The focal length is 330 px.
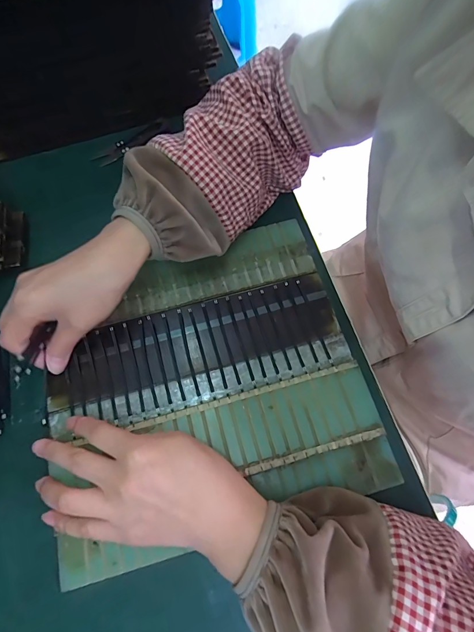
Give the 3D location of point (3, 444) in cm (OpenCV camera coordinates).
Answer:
(-19.5, 10.7, 27.8)

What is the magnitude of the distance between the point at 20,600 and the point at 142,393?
0.17m

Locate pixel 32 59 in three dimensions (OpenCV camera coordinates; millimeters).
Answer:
(-200, -251, 326)

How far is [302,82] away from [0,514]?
0.43 metres

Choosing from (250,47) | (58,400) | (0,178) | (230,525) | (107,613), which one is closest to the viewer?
(230,525)

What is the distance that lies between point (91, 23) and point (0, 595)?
0.49 m

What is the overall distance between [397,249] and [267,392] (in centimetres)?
15.3

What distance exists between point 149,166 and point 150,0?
6.83 inches

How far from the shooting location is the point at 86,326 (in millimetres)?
267

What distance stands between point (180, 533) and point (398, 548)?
0.14 metres

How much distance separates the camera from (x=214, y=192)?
28.8 centimetres

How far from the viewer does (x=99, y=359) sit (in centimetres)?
30.2

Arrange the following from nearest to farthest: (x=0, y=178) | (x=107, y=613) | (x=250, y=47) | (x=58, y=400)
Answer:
(x=107, y=613), (x=58, y=400), (x=0, y=178), (x=250, y=47)

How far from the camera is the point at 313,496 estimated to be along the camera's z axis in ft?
0.82

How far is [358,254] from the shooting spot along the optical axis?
0.47 m

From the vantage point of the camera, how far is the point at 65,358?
0.947 ft

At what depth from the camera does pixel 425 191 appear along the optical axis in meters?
0.22

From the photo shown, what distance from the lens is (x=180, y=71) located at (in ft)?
1.25

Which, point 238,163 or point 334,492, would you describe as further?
point 238,163

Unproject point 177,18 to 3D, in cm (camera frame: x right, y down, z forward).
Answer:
(-5.9, -29.5, 33.0)

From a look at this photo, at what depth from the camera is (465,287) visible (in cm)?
21.6

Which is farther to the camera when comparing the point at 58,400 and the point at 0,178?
the point at 0,178

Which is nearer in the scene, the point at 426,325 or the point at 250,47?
the point at 426,325
